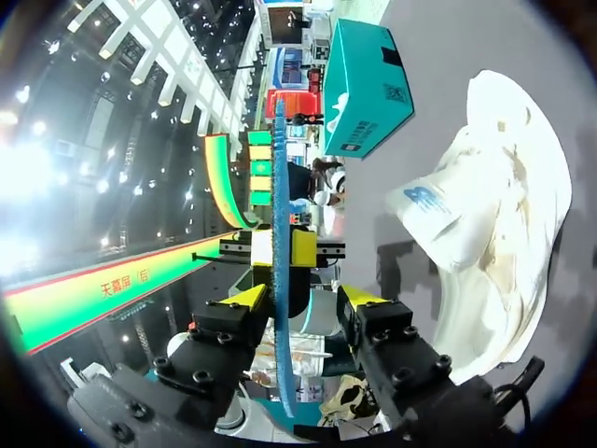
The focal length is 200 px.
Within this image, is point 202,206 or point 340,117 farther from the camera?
point 202,206

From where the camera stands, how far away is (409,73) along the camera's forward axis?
293 millimetres

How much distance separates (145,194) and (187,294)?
3883 mm

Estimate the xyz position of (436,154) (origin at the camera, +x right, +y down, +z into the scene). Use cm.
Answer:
(21.9, -9.8, 26.0)

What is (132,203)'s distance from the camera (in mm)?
3666

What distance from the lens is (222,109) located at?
6.628 m

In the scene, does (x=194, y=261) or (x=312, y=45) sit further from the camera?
(x=194, y=261)

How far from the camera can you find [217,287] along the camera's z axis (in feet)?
22.565

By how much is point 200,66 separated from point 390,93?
7459mm

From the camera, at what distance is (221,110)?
21.667 ft

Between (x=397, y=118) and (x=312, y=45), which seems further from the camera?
(x=312, y=45)

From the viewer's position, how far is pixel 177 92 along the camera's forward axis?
4343 mm

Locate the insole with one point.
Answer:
(279,187)

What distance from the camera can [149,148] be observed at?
3930mm

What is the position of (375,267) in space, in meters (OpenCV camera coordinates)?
(0.202, 0.148, 0.511)

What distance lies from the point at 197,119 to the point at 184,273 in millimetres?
5351

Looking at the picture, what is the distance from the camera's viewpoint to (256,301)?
0.088 meters

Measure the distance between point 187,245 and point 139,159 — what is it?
3372 mm

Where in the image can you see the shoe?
[508,233]
